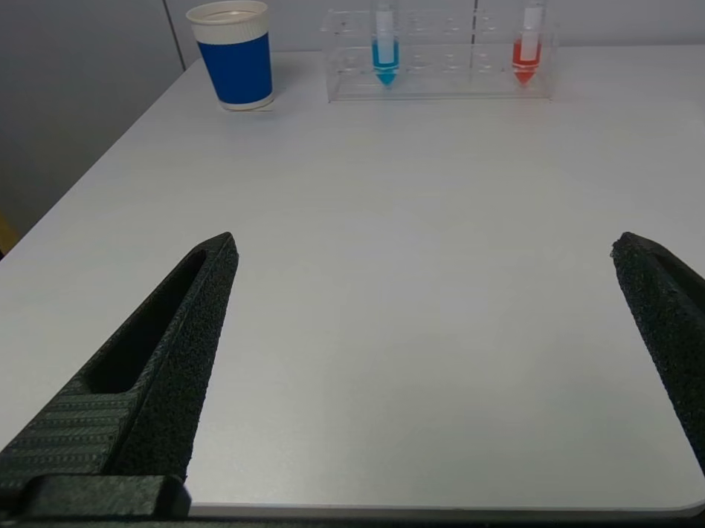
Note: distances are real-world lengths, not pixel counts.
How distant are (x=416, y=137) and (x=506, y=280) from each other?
0.200 meters

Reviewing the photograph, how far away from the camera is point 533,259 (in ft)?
1.008

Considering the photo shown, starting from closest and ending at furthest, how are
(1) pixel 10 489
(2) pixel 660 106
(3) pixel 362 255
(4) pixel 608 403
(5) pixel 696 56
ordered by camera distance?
(1) pixel 10 489, (4) pixel 608 403, (3) pixel 362 255, (2) pixel 660 106, (5) pixel 696 56

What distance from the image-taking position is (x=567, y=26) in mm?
610

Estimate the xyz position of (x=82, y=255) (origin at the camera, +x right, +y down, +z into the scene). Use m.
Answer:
(-0.187, -0.006, 0.348)

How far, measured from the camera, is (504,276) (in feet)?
0.975

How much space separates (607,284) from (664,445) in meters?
0.106

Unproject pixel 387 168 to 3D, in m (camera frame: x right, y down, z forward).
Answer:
(0.031, -0.082, 0.407)

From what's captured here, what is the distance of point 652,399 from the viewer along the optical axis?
225 millimetres

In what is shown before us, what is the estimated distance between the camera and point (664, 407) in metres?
0.221

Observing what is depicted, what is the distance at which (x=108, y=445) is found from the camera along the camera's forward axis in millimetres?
68

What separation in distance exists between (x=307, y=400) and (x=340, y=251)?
0.116m

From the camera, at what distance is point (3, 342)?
0.291m

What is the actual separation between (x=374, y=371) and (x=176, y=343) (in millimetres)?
175

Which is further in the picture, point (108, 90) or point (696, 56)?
point (108, 90)

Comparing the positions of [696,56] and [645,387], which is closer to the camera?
[645,387]

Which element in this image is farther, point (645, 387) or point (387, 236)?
point (387, 236)

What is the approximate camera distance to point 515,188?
0.370 m

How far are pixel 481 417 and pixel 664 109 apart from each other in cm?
41.2

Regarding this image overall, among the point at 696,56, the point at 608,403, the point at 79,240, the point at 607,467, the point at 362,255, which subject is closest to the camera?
the point at 607,467

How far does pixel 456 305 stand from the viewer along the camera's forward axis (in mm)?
282

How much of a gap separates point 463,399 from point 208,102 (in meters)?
0.449

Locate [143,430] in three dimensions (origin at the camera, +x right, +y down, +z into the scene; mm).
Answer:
(-32, 25, 76)
